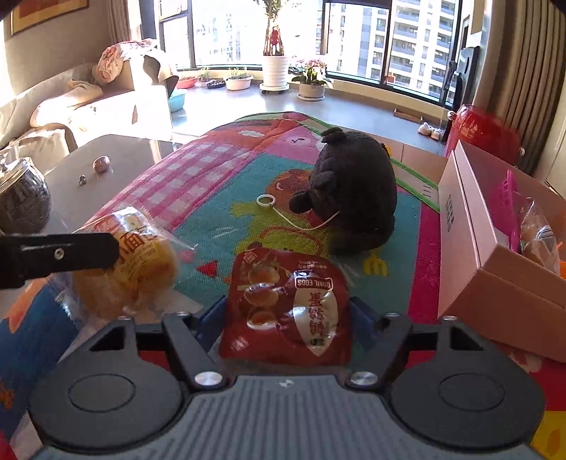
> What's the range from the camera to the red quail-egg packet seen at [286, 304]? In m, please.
Roughly 0.137 m.
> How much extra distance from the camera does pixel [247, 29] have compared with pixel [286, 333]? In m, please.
Roughly 2.270 m.
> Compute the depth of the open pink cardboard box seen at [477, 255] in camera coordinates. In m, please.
Roughly 0.119 m.
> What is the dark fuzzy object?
It looks like a black plush toy with a pale string loop.
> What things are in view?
There is a red snack packet, a wrapped yellow-orange item, a black plush toy, a pink box, a colourful mat, a sofa, potted plants and part of a gripper.
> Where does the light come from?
Daylight comes in through the large windows in the background.
